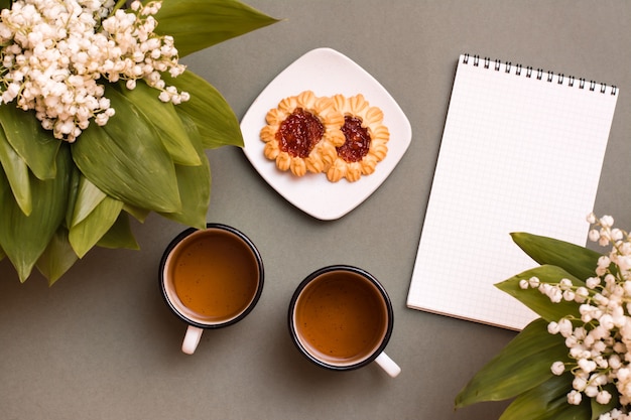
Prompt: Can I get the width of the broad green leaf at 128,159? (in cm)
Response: 5.2cm

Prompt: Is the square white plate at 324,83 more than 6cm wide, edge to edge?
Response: yep

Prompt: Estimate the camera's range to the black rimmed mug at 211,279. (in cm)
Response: Roughly 75.9cm.

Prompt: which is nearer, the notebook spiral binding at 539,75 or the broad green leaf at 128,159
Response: It's the broad green leaf.

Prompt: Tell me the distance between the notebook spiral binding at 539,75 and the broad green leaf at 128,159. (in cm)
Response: Close to 34.8cm.

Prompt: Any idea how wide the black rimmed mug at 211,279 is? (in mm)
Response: Somewhere near 83mm.

